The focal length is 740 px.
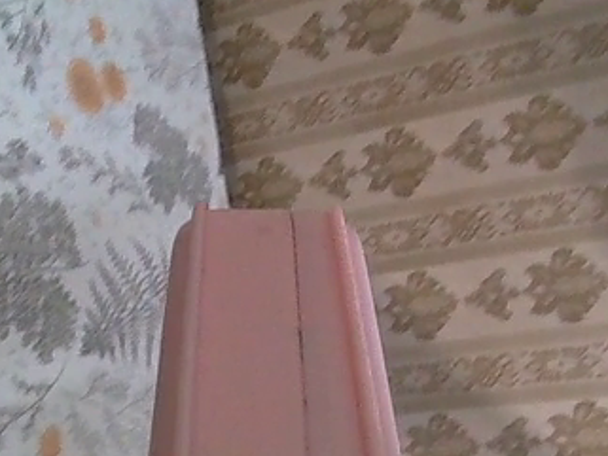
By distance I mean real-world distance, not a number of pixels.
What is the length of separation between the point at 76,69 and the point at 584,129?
0.439 m

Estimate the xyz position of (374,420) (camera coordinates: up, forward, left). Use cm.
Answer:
(-2.2, 8.4, -0.8)

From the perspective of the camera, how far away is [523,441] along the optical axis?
690 millimetres

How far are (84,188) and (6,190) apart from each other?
78 millimetres

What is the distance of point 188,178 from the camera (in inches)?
25.71

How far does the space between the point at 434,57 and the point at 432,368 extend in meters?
0.297

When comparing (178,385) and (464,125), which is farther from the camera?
(464,125)

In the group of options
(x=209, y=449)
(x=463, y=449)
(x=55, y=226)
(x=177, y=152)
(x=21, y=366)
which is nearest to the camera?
(x=209, y=449)

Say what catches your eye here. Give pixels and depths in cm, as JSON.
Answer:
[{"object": "box", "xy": [285, 422], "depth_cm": 8.2}]

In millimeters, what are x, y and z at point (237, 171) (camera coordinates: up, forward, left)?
(58, 790, 71)

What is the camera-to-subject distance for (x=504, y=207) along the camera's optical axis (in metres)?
0.702

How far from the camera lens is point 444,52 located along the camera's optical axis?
0.724 m

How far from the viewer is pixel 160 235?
58.6 cm

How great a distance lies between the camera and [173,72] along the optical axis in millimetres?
663

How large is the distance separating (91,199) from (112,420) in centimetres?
15.2

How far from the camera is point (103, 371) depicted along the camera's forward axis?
0.481 m

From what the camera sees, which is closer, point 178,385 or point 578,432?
point 178,385

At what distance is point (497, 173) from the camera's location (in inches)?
27.77
